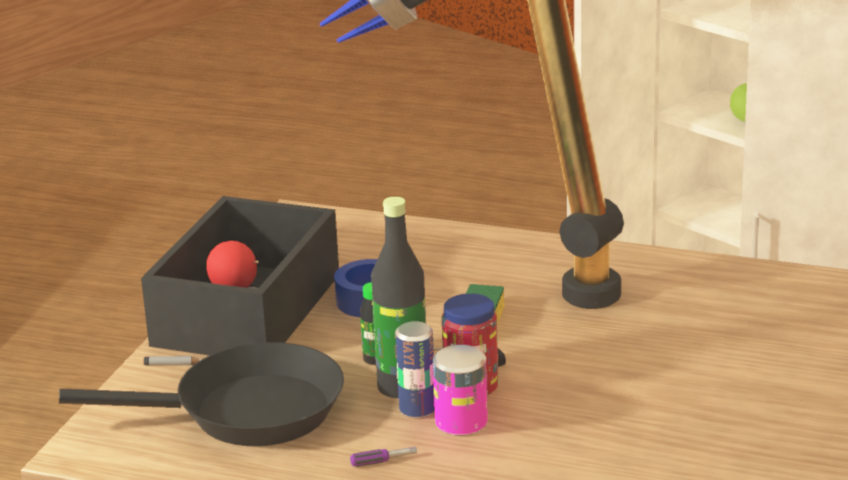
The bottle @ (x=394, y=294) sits 2.7 m from the camera.
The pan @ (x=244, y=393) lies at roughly 2.8 m from the camera.
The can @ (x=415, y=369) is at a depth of 2.7 m.
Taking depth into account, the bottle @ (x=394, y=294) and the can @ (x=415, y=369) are 0.1 m apart.
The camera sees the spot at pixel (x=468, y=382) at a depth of 2.6 m.
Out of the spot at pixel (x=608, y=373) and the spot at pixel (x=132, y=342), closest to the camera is the spot at pixel (x=608, y=373).
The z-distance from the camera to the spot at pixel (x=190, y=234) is 3.0 m.
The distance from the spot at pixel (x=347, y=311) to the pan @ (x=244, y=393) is 0.3 m.
